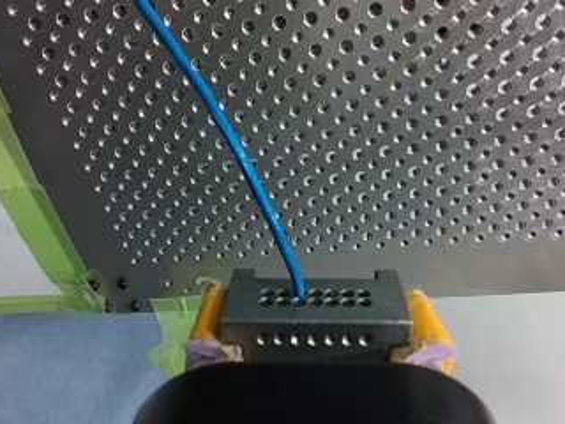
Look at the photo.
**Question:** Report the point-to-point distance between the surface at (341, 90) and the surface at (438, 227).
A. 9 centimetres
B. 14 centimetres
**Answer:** B. 14 centimetres

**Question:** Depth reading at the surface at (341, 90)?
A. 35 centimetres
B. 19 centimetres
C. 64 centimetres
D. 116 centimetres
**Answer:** A. 35 centimetres

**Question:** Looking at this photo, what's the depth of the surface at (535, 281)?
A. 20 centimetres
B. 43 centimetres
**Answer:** B. 43 centimetres

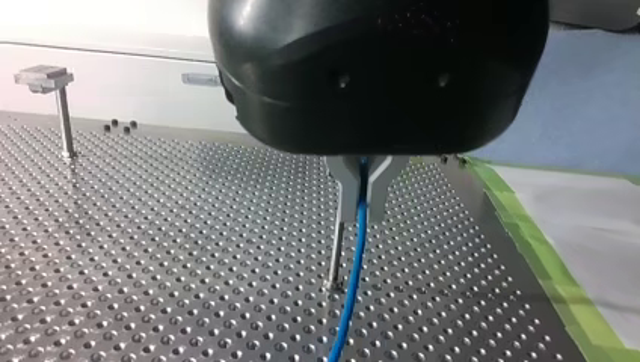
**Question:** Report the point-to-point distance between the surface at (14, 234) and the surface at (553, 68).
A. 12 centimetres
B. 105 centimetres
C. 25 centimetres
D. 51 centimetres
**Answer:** B. 105 centimetres

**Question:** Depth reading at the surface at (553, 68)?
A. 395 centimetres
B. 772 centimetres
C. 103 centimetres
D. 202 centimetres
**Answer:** C. 103 centimetres

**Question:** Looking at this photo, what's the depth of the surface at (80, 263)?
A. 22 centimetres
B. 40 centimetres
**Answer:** B. 40 centimetres

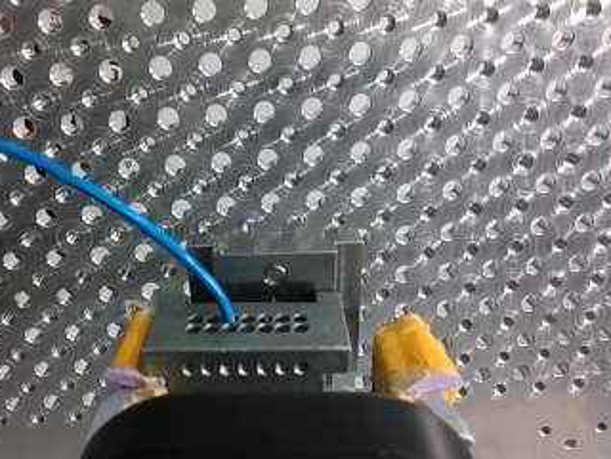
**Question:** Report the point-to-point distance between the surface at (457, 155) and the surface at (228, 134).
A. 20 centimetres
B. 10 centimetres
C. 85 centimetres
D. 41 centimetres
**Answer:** B. 10 centimetres

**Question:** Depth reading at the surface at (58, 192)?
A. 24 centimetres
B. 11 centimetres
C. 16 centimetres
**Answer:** A. 24 centimetres

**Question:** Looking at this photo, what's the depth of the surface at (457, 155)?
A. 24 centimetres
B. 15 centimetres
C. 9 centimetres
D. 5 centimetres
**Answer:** A. 24 centimetres

